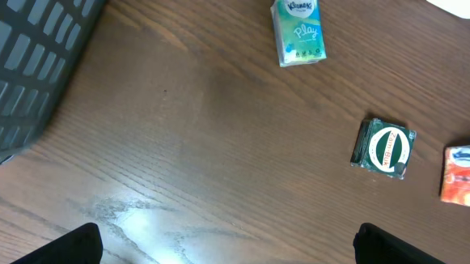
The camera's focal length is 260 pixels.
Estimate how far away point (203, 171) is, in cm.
32.3
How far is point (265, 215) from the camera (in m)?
0.334
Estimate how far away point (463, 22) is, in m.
0.357
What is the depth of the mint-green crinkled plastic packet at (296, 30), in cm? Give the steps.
True size ≈ 5.1 cm
Edges: (275, 34), (320, 27)
Size in the image = √((320 - 275)² + (34 - 27)²) = 46 px
Depth = focal length × true size / size in the image = 260 × 5.1 / 46 = 28.8 cm
